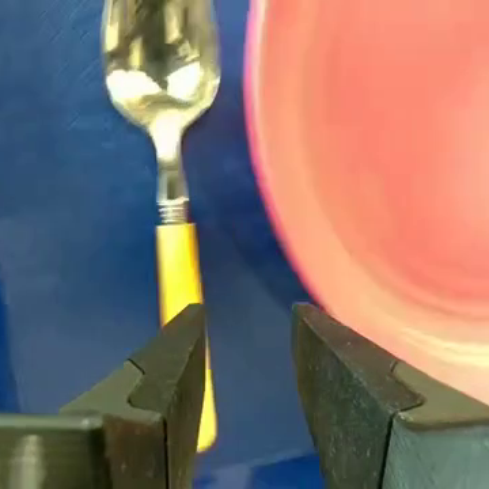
[request] Suppose a robot must pull the spoon at x=160, y=45, not push it, so it lines up with the image centre. Which side of the spoon at x=160, y=45 should the gripper hold, right or left?
[reply] right
[request] If you scatter-plot the objects' pixel coordinates on matplotlib's default y-up axes without inverting them, which of the handle at x=175, y=235 or the spoon at x=160, y=45 is plotted lower?
[reply] the spoon
